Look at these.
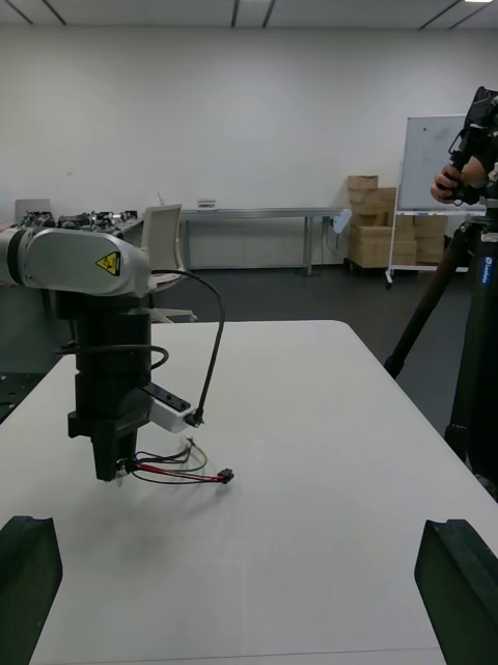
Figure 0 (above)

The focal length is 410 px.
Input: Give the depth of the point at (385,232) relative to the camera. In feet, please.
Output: 15.4 ft, roughly.
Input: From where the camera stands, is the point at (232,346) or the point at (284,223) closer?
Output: The point at (232,346) is in front.
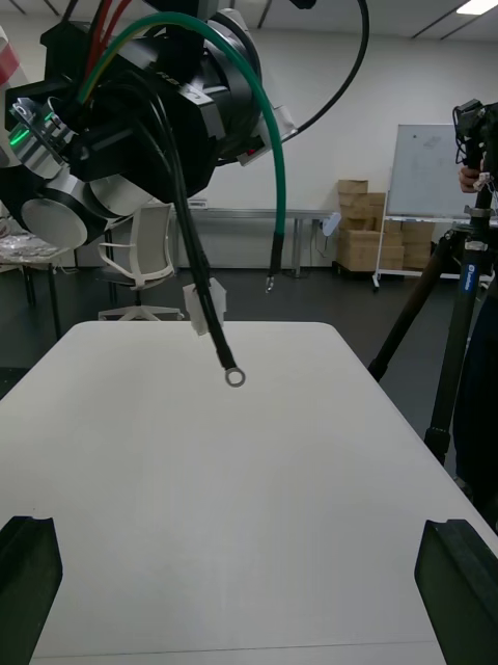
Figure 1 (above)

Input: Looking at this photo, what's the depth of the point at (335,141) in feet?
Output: Close to 15.7 ft.
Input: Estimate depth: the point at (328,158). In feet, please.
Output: I'd estimate 15.9 ft.
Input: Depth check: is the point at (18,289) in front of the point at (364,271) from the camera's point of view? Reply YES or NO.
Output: YES
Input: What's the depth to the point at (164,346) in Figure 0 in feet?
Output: Around 3.3 ft.
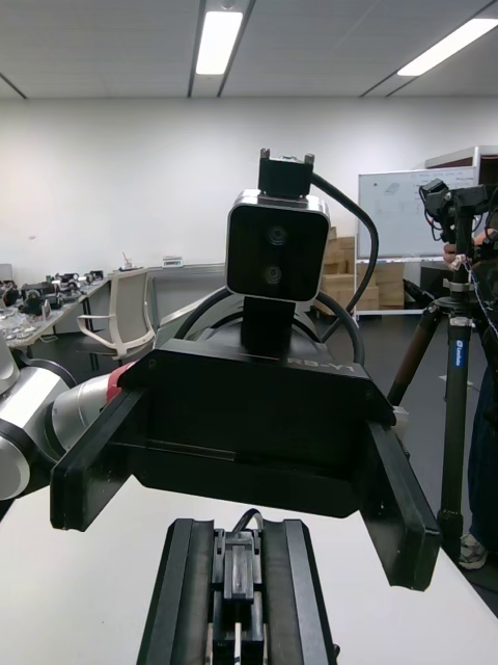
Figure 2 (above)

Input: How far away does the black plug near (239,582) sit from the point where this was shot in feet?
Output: Its depth is about 0.3 ft.
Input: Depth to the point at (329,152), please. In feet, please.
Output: Estimated at 16.3 ft.
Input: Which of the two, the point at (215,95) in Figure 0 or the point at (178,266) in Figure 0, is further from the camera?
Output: Probably the point at (215,95) in Figure 0.
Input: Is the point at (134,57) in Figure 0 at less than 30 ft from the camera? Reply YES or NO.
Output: YES
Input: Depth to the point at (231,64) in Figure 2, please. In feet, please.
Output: 12.9 ft or so.
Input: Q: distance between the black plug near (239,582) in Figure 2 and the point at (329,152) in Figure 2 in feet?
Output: 18.0 ft
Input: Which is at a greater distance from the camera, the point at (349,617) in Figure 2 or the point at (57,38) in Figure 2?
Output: The point at (57,38) in Figure 2 is more distant.
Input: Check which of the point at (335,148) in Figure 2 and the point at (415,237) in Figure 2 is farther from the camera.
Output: The point at (335,148) in Figure 2 sits farther back.
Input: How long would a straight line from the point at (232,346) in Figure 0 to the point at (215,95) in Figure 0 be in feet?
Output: Around 14.6 ft.
